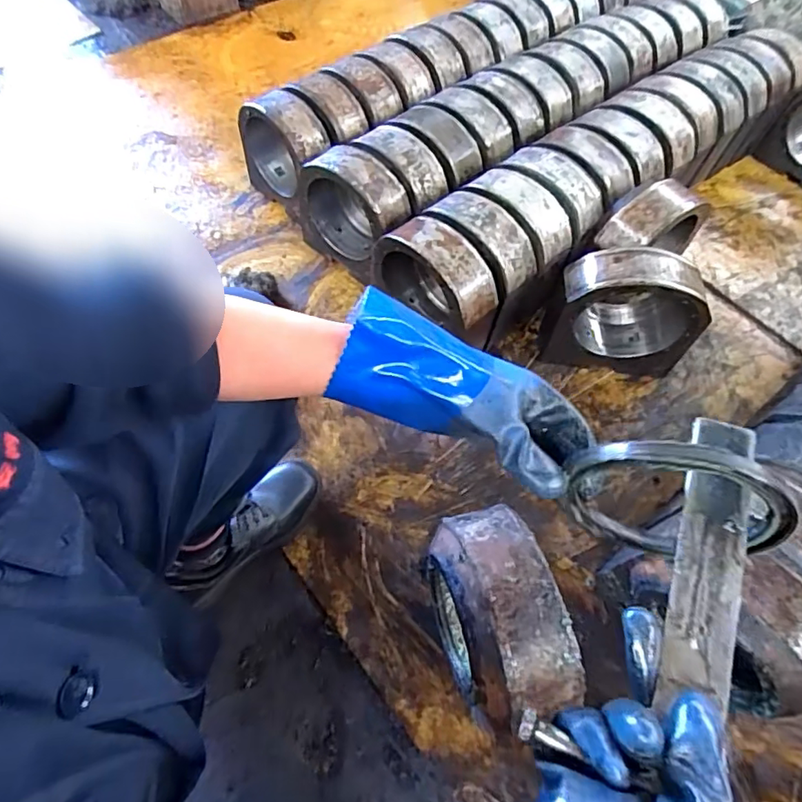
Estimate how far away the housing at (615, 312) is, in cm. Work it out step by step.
Edges: (546, 319), (712, 319)
Real size ≈ 29.3 cm
Apparent size = 712 − 546 = 166 px
Focal length ≈ 550 px
Distance from the camera = focal length × real size / apparent size = 550 × 29.3 / 166 = 97.1 cm
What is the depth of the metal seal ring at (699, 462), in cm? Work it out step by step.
Edges: (567, 499), (792, 500)
Real size ≈ 17.1 cm
Apparent size = √((792 − 567)² + (500 − 499)²) = 225 px
Distance from the camera = focal length × real size / apparent size = 550 × 17.1 / 225 = 41.8 cm
